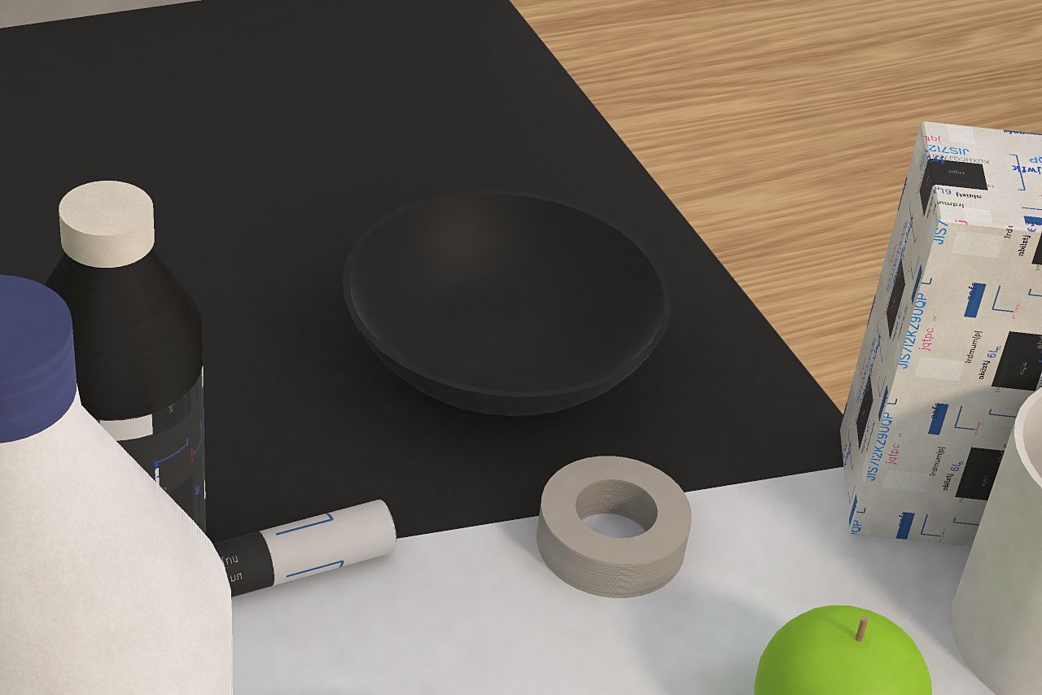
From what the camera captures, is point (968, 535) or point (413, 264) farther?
point (413, 264)

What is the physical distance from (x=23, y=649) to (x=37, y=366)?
5.8 cm

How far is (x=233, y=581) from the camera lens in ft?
2.34

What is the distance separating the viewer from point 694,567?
760 millimetres

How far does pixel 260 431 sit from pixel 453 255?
0.13 meters

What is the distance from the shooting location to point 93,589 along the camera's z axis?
376 millimetres

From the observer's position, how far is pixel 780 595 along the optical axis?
2.470 ft

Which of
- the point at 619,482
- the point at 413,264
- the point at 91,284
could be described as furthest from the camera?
the point at 413,264

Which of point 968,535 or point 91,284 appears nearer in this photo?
point 91,284

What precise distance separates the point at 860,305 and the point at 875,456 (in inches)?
47.64

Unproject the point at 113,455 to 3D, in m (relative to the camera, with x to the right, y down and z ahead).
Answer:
(-0.081, 0.021, 0.386)

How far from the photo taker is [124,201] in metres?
0.64

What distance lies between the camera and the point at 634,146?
2124mm

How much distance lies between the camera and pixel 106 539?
378 mm

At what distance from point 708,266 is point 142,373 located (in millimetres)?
342

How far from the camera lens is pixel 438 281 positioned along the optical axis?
865 millimetres

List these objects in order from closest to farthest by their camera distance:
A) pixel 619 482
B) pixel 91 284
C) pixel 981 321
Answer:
pixel 91 284
pixel 981 321
pixel 619 482

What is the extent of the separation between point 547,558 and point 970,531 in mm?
171

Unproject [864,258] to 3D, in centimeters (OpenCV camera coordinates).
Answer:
(35.2, -9.2, 200.5)

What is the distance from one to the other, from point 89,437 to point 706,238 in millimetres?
1655

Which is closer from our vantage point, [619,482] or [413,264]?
[619,482]

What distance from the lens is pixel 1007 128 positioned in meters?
2.22

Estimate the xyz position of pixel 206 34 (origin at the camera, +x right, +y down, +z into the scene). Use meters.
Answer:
(-0.165, -0.164, 1.023)
